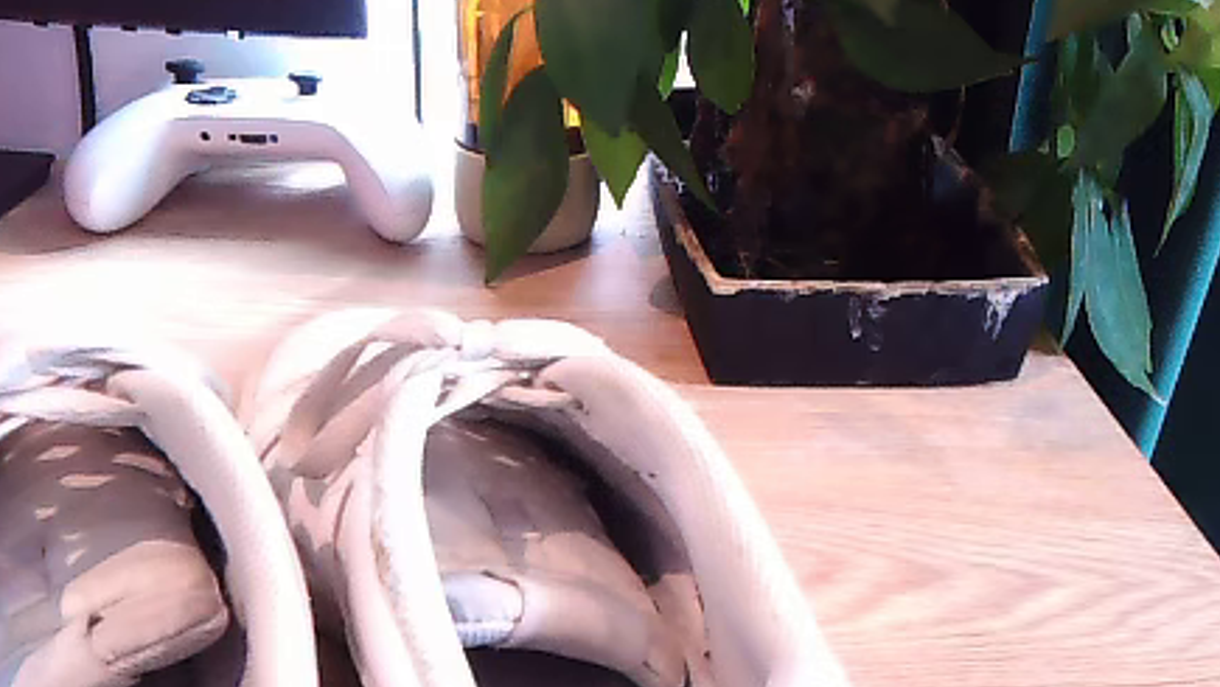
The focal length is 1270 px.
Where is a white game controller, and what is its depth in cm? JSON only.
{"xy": [245, 150], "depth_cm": 56.4}
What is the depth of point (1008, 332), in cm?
44.6
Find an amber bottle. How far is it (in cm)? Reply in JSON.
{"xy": [506, 18], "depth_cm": 48.7}
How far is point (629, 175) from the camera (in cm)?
51.6
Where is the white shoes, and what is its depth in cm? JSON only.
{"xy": [548, 567], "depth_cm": 27.1}
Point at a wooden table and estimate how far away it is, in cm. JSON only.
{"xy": [1109, 651], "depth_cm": 33.9}
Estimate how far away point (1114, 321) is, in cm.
47.8
